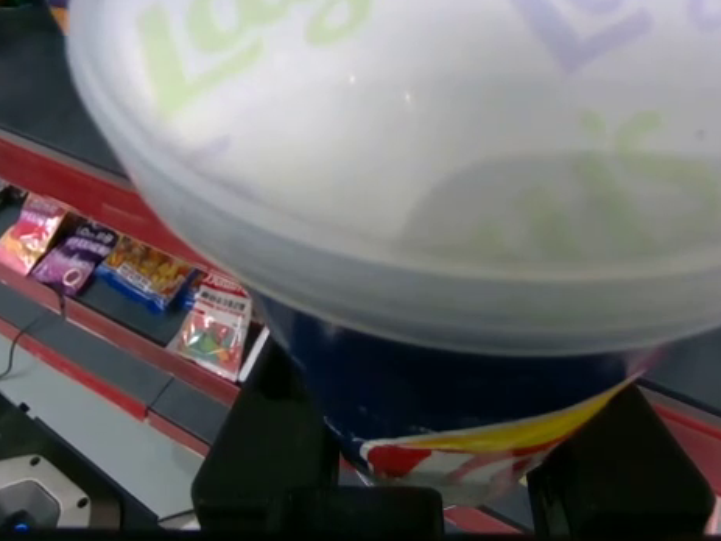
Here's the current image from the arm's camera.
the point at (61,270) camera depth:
88cm
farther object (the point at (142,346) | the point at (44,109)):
The point at (142,346)
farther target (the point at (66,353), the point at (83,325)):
The point at (66,353)
